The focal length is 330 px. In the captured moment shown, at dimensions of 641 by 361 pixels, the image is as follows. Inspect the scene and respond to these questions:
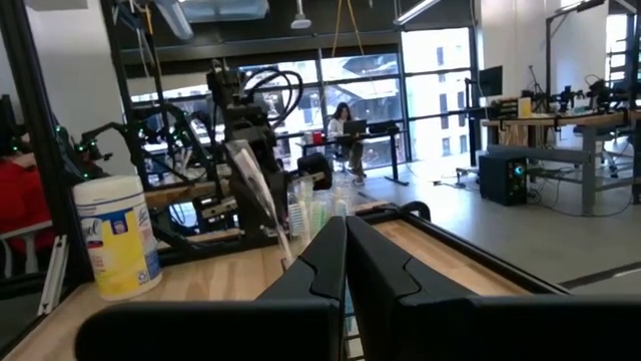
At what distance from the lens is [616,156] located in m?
3.012

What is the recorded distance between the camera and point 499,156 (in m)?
3.116

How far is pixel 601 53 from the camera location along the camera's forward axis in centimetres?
349.6

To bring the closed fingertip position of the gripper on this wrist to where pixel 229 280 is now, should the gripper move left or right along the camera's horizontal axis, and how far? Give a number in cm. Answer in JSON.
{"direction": "left", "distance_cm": 17.3}

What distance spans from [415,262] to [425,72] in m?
5.322

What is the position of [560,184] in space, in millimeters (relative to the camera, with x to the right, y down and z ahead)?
(2317, 68, 3097)

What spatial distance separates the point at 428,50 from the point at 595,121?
277.4cm

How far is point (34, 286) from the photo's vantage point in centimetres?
65.4

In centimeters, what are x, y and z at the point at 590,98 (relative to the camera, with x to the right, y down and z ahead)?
(252.4, -72.4, 299.6)

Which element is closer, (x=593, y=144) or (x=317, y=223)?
(x=317, y=223)

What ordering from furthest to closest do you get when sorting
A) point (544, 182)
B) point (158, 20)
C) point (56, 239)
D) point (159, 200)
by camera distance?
point (158, 20)
point (544, 182)
point (159, 200)
point (56, 239)

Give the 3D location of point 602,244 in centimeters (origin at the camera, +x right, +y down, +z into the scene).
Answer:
(190.5, 45.2, 216.7)

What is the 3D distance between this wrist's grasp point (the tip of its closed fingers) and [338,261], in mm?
36

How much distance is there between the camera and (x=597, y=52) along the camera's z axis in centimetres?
348.4

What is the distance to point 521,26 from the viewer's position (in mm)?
4665

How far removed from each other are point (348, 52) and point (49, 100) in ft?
14.616

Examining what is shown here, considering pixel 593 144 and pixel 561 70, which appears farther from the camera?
pixel 561 70

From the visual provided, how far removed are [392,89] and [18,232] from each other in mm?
4434

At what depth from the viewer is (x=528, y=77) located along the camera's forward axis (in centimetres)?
445.5

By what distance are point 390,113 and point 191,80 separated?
2.812 metres

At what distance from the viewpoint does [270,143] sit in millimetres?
425

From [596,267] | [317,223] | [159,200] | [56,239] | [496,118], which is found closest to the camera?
[317,223]

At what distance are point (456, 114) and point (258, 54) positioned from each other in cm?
305.6

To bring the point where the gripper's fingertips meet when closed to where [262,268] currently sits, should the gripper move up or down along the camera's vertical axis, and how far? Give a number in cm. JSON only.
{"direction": "down", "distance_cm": 15.8}

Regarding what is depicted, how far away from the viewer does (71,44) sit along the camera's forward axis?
3.178 meters

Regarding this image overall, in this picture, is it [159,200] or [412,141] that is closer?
[159,200]

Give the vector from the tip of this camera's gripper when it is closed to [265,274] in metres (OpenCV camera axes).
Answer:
(-0.109, 0.162, 0.498)
